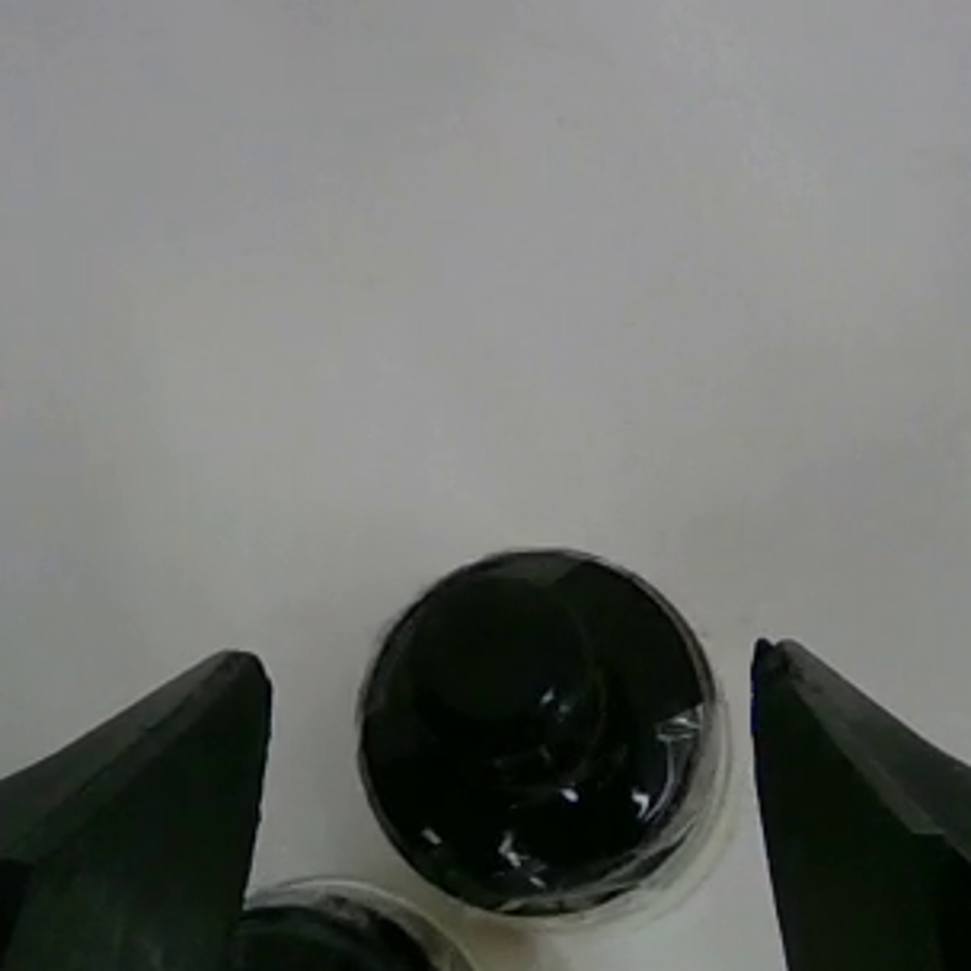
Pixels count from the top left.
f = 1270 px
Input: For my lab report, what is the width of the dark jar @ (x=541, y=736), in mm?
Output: 54 mm
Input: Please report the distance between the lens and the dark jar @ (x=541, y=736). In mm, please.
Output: 166 mm
